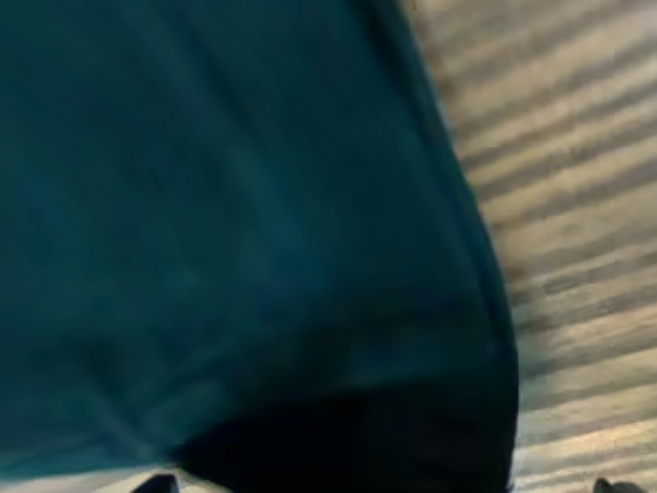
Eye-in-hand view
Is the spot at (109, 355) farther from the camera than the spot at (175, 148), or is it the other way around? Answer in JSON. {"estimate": "spot at (109, 355)"}
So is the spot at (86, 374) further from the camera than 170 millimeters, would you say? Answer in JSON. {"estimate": false}
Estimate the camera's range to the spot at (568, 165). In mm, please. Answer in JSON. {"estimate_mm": 70}
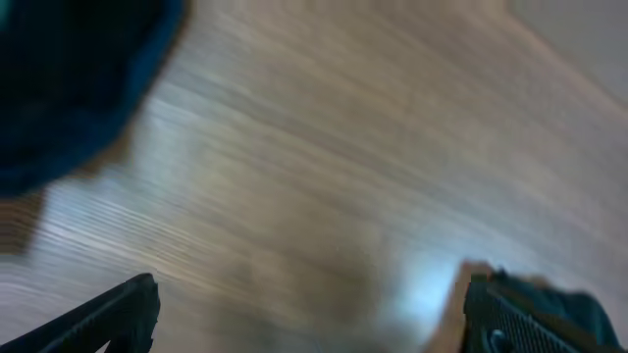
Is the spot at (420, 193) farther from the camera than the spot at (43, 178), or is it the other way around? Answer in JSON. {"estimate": "spot at (420, 193)"}
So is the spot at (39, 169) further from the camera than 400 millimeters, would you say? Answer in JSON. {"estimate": false}
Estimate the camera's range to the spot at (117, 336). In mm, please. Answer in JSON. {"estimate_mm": 79}
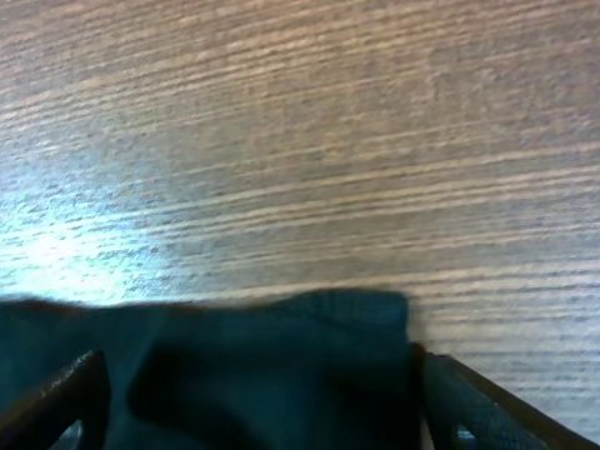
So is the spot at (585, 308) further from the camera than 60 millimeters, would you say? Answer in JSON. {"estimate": true}
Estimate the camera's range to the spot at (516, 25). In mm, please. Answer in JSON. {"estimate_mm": 105}
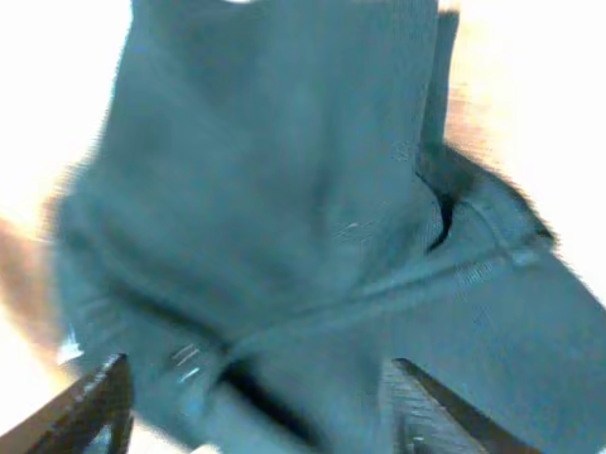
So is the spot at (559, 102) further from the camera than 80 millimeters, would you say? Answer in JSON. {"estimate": true}
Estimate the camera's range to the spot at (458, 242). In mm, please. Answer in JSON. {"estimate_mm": 153}
